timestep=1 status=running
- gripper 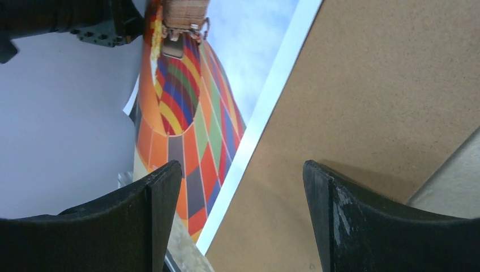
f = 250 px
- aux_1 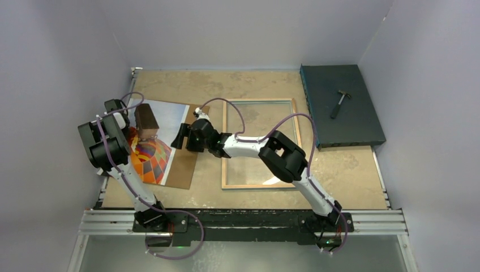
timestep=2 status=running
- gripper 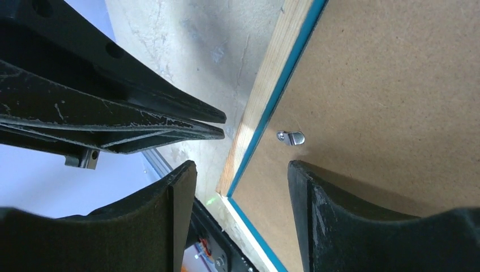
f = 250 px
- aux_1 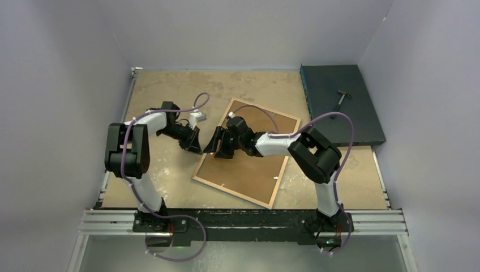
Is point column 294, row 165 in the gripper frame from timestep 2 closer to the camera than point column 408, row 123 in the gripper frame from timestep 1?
no
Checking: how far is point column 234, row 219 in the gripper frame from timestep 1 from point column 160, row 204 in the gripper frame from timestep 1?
11.5 centimeters
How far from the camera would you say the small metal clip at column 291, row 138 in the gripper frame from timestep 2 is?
14.5 centimeters
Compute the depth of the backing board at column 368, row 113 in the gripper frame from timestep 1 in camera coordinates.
12.4 centimeters
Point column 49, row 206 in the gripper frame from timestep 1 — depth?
42.3 centimeters
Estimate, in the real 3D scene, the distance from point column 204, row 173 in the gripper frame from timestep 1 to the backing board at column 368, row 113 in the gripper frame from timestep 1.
16.3 centimeters
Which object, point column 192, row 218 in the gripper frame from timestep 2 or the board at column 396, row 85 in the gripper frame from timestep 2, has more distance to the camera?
point column 192, row 218 in the gripper frame from timestep 2
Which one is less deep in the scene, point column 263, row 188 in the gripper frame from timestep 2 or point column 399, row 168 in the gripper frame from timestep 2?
point column 399, row 168 in the gripper frame from timestep 2
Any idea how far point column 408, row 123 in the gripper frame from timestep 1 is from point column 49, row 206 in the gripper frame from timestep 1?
53.3 centimeters
